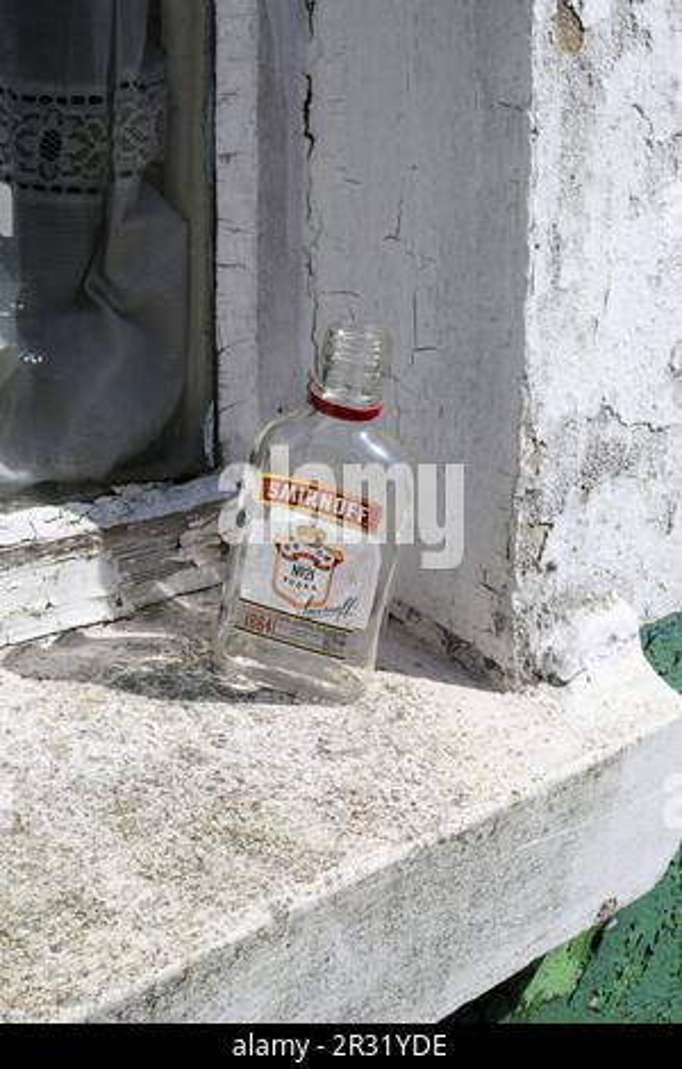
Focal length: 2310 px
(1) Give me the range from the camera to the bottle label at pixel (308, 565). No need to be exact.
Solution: 983 millimetres
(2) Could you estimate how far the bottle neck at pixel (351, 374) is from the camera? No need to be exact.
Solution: 973 millimetres
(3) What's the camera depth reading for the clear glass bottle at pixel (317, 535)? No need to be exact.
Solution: 980 millimetres
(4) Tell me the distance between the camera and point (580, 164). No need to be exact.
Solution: 978 millimetres
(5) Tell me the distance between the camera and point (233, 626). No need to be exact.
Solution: 1006 millimetres
